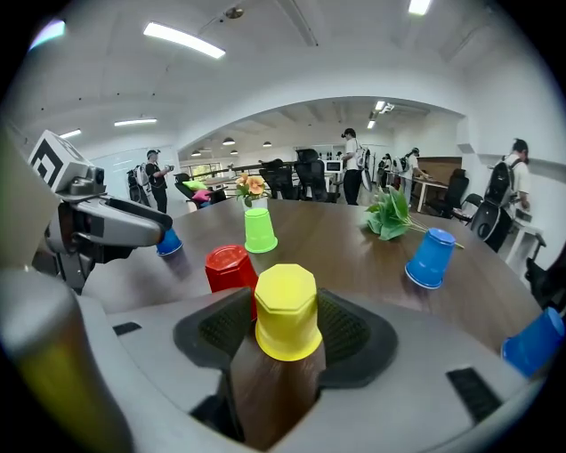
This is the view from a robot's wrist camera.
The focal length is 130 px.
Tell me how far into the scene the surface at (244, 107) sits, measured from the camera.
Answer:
2.38 m or so.
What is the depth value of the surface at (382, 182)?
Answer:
Its depth is about 4.36 m.
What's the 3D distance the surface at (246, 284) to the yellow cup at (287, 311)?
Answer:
Around 0.06 m, point to point.
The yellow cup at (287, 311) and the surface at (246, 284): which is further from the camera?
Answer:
The surface at (246, 284) lies farther out.
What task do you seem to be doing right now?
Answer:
I seem to be picking up or stacking plastic cups on a table.
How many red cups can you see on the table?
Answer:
One red cup
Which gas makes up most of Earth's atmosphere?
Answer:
Nitrogen
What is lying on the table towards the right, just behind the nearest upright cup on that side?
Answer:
A sprig of green leaves
